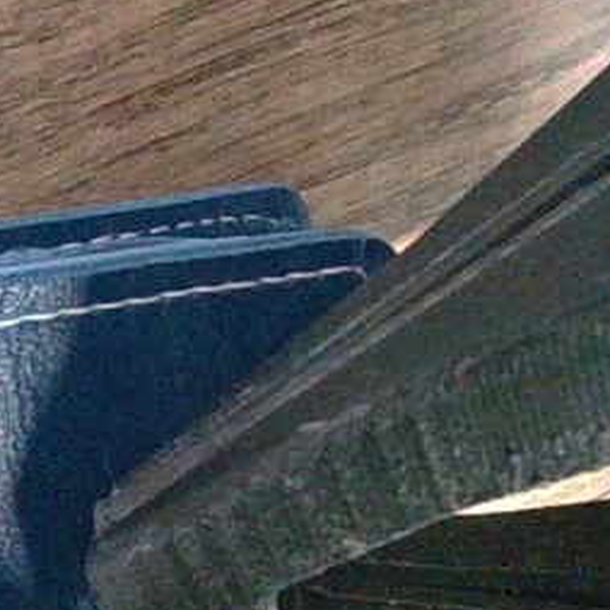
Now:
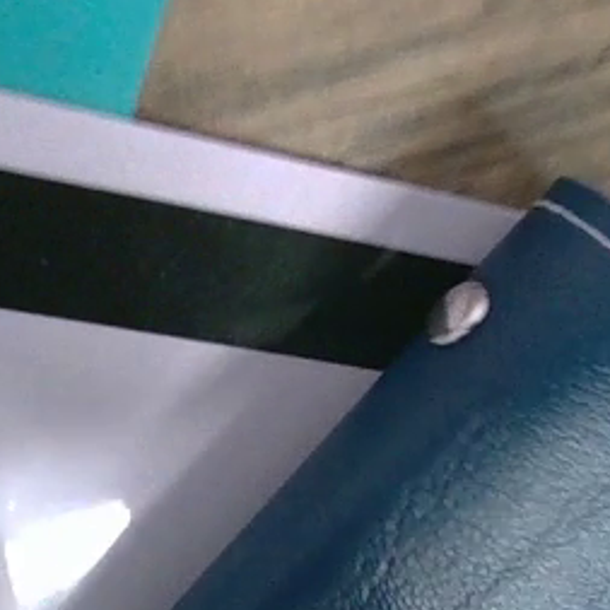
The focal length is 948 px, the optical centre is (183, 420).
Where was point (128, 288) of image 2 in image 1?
out of view
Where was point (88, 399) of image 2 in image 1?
out of view
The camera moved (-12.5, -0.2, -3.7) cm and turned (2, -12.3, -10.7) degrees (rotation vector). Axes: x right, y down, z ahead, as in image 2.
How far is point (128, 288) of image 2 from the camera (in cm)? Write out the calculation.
In image 1: out of view, so can't triangulate
Depth ≈ 8.8 cm
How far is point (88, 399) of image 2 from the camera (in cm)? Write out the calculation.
In image 1: out of view, so can't triangulate
Depth ≈ 9.3 cm
